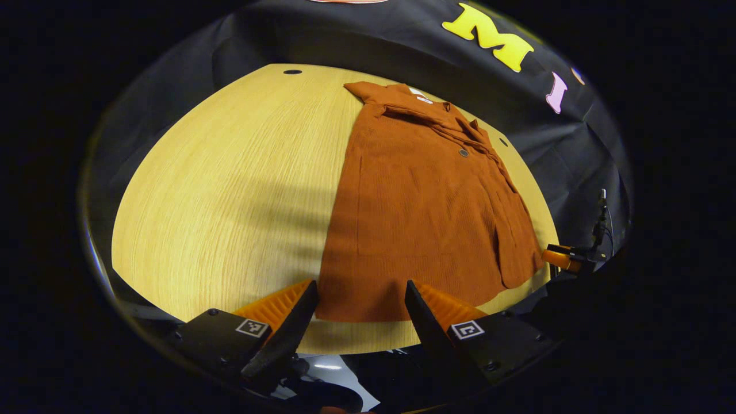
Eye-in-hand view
Depth difference? point 268,88 vs. point 383,185.
a) 65 mm
b) 254 mm
c) 501 mm
d) 128 mm
Answer:
a
From where this photo was taken, how far away is point 323,254?
a) 166 mm
b) 99 mm
Answer:
a
Tell me how far it is between point 364,79 and point 306,167.
a) 255 mm
b) 933 mm
c) 133 mm
d) 487 mm
Answer:
d
Please estimate how far point 268,88 lies from point 383,185.
a) 836 mm
b) 391 mm
c) 572 mm
Answer:
b
Okay, point 508,169 versus point 306,167: which one's closer to the camera?
a) point 508,169
b) point 306,167
Answer:
b
Given 730 mm, is point 364,79 nearer the camera than that?
a) Yes
b) No
Answer:
a
